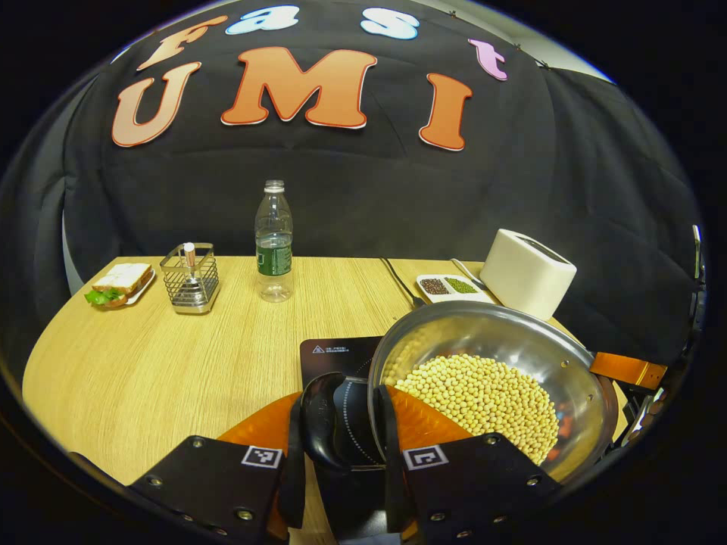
The estimated depth of the white toaster @ (528, 274) from the camera is 40.3 centimeters.
The extra depth of the plate @ (139, 292) over the wooden table @ (176, 364) is 8.1 centimeters.
From the lens, the steel pot @ (501, 333) is about 25.1 centimeters away.
The direct distance between the wooden table @ (176, 364) and the steel pot @ (501, 333) works out to 42.2 centimeters.
The distance between the lens and the dark induction cooktop @ (335, 354) is 25.0 centimeters.
The camera sees pixel (501, 342) at a depth of 25.0 centimeters.
Looking through the camera, pixel (168, 208) is about 48.9 centimeters away.
